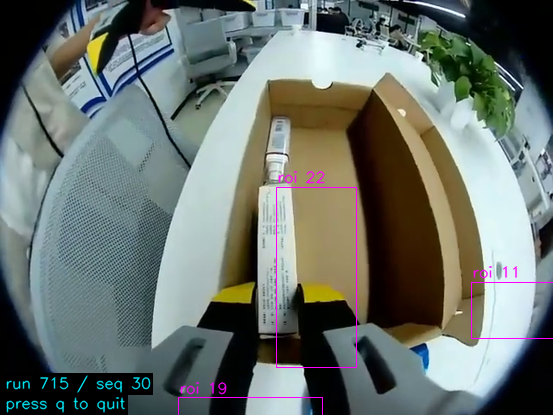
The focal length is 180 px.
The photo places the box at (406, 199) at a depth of 143 millimetres.
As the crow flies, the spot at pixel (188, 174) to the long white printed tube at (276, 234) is 191 millimetres.
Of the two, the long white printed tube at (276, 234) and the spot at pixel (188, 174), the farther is the spot at pixel (188, 174).
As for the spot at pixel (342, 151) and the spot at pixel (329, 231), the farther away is the spot at pixel (342, 151).
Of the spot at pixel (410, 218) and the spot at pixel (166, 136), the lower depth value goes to the spot at pixel (410, 218).
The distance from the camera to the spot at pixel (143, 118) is 186 millimetres.
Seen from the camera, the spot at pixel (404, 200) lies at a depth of 147 millimetres.
